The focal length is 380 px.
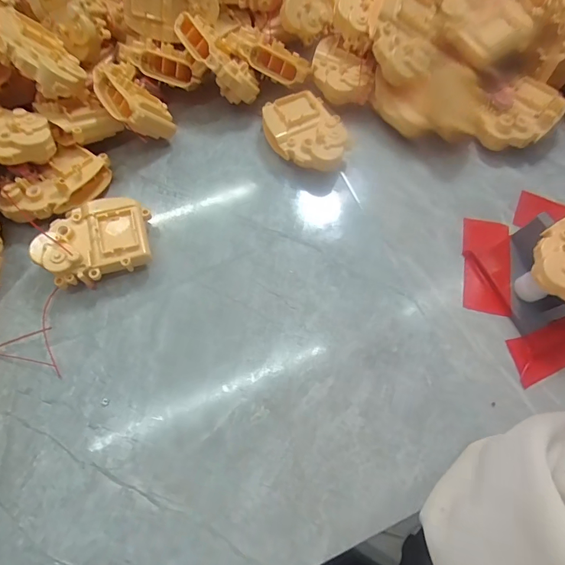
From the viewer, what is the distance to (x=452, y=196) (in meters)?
0.42

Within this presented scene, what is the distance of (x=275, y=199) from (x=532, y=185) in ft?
0.93

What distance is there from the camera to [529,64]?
1.423ft

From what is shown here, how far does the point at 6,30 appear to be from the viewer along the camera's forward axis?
1.136ft

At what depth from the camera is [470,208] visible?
41.1 centimetres

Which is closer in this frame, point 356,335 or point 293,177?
point 356,335

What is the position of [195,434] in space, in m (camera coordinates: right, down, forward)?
(-0.073, 0.128, 0.322)

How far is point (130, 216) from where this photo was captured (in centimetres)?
35.9

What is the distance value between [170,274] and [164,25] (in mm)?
283

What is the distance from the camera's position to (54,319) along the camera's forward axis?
1.153ft

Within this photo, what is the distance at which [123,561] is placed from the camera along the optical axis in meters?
0.29

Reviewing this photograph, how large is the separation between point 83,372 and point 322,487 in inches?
8.95

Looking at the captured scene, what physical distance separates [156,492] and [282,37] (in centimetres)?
49.8

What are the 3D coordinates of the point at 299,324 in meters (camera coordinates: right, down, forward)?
(0.016, 0.039, 0.356)

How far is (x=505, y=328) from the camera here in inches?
14.23

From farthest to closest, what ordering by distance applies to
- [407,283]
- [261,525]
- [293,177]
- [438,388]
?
[293,177], [407,283], [438,388], [261,525]

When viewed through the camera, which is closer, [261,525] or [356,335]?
[261,525]

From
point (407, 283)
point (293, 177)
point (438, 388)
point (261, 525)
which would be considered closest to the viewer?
point (261, 525)

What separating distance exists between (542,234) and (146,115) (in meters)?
0.39

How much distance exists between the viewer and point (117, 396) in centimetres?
33.0

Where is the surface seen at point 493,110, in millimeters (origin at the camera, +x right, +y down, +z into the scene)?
(228, -185, 412)

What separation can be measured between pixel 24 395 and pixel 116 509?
12.5cm

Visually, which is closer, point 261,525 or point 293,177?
point 261,525
